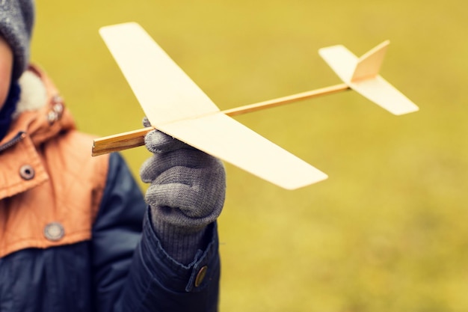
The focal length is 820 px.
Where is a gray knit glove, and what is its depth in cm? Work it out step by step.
Pixel: (182, 194)
Edge pixels: (171, 137), (192, 260)
Size in pixels = sqrt((192 - 171)**2 + (260 - 137)**2) = 125 px
Actual size ~ 10.8 cm
Depth = focal length * actual size / size in pixels = 820 * 10.8 / 125 = 70.8 cm
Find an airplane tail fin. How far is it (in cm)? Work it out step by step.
Pixel: (367, 76)
Edge pixels: (330, 46), (412, 111)
Size in pixels = sqrt((412 - 330)**2 + (111 - 46)**2) = 105 px
Actual size ~ 10.5 cm
Depth = focal length * actual size / size in pixels = 820 * 10.5 / 105 = 82.0 cm
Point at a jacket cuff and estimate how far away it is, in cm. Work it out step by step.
Pixel: (176, 268)
Edge pixels: (139, 248), (219, 274)
Size in pixels = sqrt((219 - 139)**2 + (274 - 248)**2) = 84 px
Actual size ~ 7.7 cm
Depth = focal length * actual size / size in pixels = 820 * 7.7 / 84 = 75.2 cm
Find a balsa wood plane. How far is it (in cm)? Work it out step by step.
Pixel: (217, 126)
Edge pixels: (137, 96), (415, 110)
Size in pixels = sqrt((415 - 137)**2 + (110 - 96)**2) = 278 px
Actual size ~ 24.5 cm
Depth = focal length * actual size / size in pixels = 820 * 24.5 / 278 = 72.3 cm
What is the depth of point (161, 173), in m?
0.719
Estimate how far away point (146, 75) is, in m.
0.749
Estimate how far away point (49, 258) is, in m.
0.804
